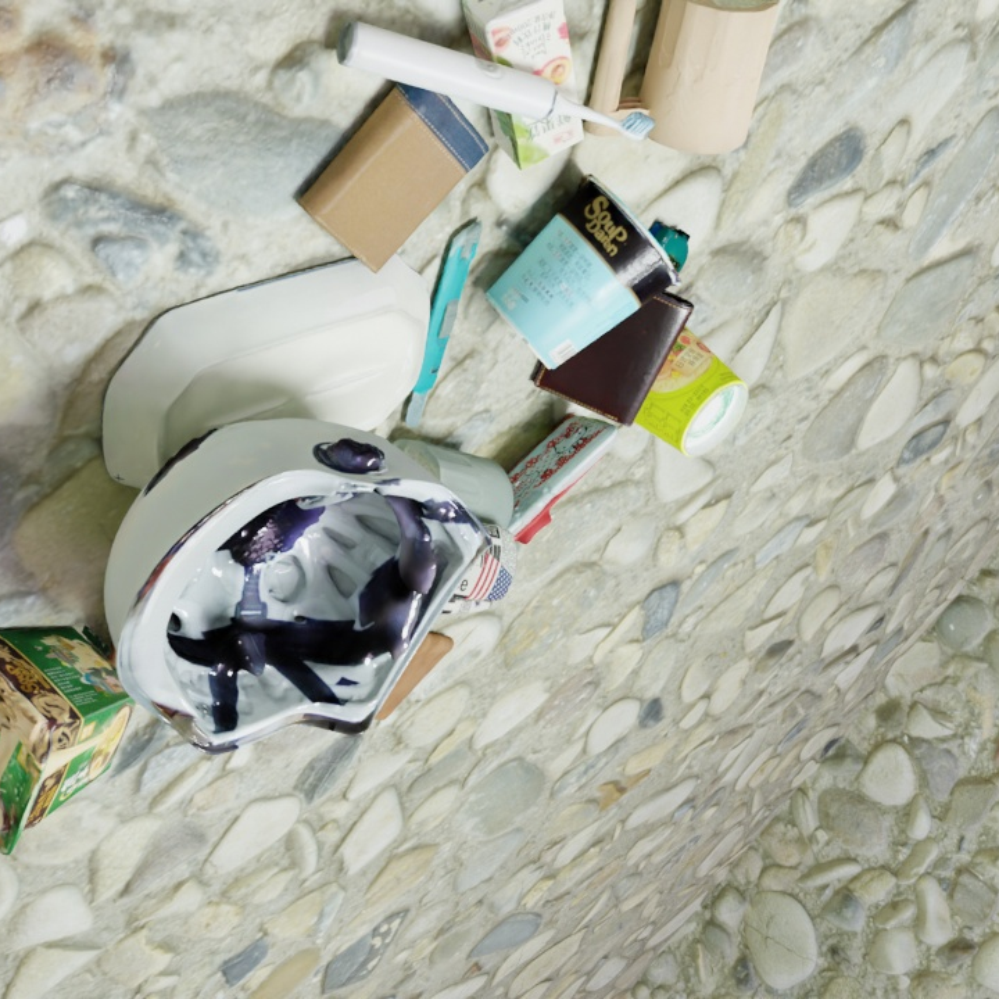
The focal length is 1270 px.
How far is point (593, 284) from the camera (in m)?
0.91
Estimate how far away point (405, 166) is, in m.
0.80
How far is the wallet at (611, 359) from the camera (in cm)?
107.0
